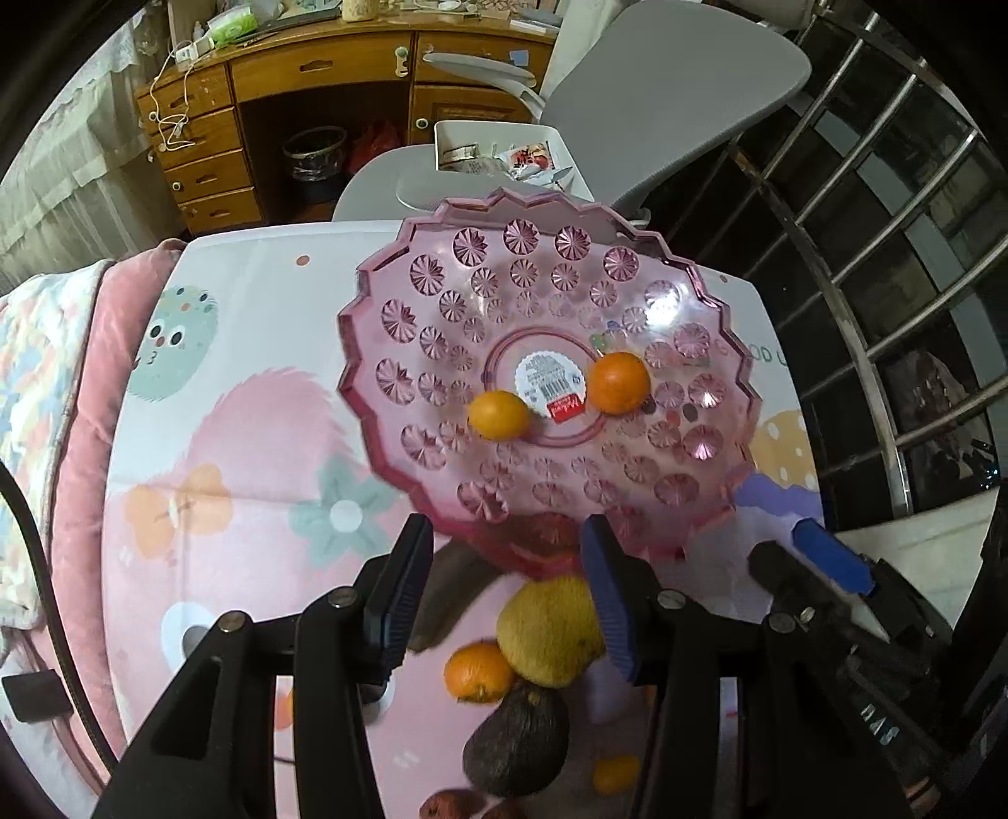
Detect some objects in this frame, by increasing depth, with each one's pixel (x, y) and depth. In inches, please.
dark green avocado: [518, 751]; 5.9 in
yellow pear: [549, 632]; 6.5 in
orange fruit: [479, 672]; 7.1 in
orange fruit: [494, 415]; 9.1 in
orange fruit: [618, 383]; 9.5 in
pink plastic fruit bowl: [506, 290]; 11.2 in
white plastic basket: [492, 138]; 24.4 in

